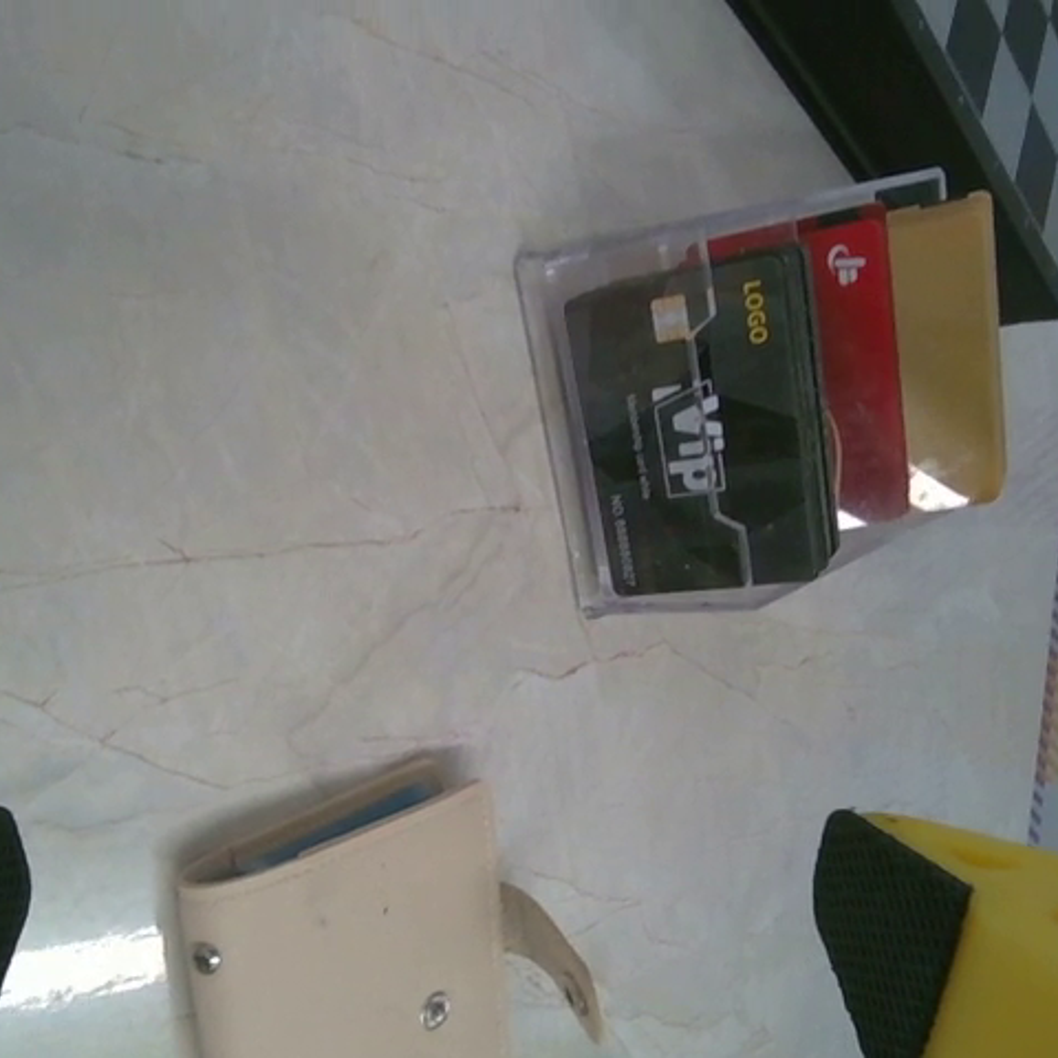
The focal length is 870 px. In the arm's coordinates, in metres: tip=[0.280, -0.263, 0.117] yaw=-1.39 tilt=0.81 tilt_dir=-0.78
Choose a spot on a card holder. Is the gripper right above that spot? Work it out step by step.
Card holder: at (353, 948)
Spot straight below the gripper: (84, 704)
Gap right in the image ≈ 0.053 m
Gap up in the image ≈ -0.061 m
Image right, in the arm's axes = (cos(yaw), sin(yaw)) = (cos(-1.39), sin(-1.39)) = (0.180, -0.984)
Image up, in the arm's axes = (-sin(yaw), cos(yaw)) = (0.984, 0.180)
Move = gap right × image right + gap up × image up = 0.053 × (0.180, -0.984) + (-0.061) × (0.984, 0.180) = (-0.050, -0.063) m
Goal = tip + move = (0.280, -0.263) + (-0.050, -0.063) = (0.230, -0.326) m
Distance to move = √((-0.050)² + (-0.063)²) = 0.080 m
Lined up (within 0.02 m)? 0.080 ≥ 0.02, so no
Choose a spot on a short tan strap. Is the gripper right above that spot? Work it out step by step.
Short tan strap: at (536, 937)
Spot straight below the gripper: (84, 704)
Gap right in the image ≈ 0.109 m
Gap up in the image ≈ -0.075 m
Image right, in the arm's axes = (cos(yaw), sin(yaw)) = (cos(-1.39), sin(-1.39)) = (0.180, -0.984)
Image up, in the arm's axes = (-sin(yaw), cos(yaw)) = (0.984, 0.180)
Move = gap right × image right + gap up × image up = 0.109 × (0.180, -0.984) + (-0.075) × (0.984, 0.180) = (-0.054, -0.121) m
Goal = tip + move = (0.280, -0.263) + (-0.054, -0.121) = (0.226, -0.384) m
Distance to move = √((-0.054)² + (-0.121)²) = 0.133 m
Lined up (within 0.02 m)? 0.133 ≥ 0.02, so no
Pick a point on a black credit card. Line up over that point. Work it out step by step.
Black credit card: at (713, 457)
Spot straight below the gripper: (84, 704)
Gap right in the image ≈ 0.146 m
Gap up in the image ≈ 0.052 m
Image right, in the arm's axes = (cos(yaw), sin(yaw)) = (cos(-1.39), sin(-1.39)) = (0.180, -0.984)
Image up, in the arm's axes = (-sin(yaw), cos(yaw)) = (0.984, 0.180)
Move = gap right × image right + gap up × image up = 0.146 × (0.180, -0.984) + 0.052 × (0.984, 0.180) = (0.077, -0.134) m
Goal = tip + move = (0.280, -0.263) + (0.077, -0.134) = (0.357, -0.397) m
Distance to move = √(0.077² + (-0.134)²) = 0.155 m
Already lined up (within 0.02 m)? 0.155 ≥ 0.02, so no
